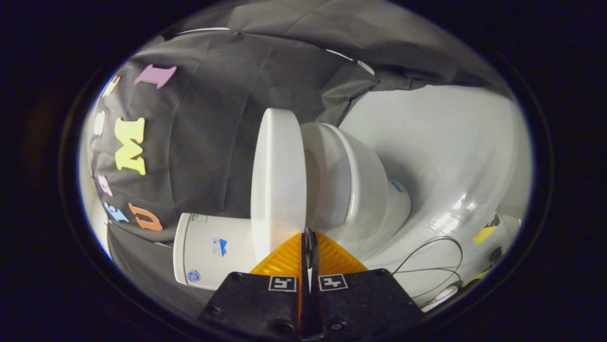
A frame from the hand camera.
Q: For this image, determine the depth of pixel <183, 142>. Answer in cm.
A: Pixel <183, 142> lies at roughly 65.1 cm from the camera.
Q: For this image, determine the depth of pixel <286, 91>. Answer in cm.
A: Pixel <286, 91> lies at roughly 77.9 cm from the camera.
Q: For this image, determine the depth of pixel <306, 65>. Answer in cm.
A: Pixel <306, 65> lies at roughly 66.5 cm from the camera.
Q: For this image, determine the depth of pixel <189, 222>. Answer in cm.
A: Pixel <189, 222> lies at roughly 42.4 cm from the camera.
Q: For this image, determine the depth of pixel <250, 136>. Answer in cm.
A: Pixel <250, 136> lies at roughly 86.4 cm from the camera.
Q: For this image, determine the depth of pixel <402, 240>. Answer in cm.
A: Pixel <402, 240> lies at roughly 37.7 cm from the camera.
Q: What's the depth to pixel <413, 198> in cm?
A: The camera is separated from pixel <413, 198> by 40.6 cm.
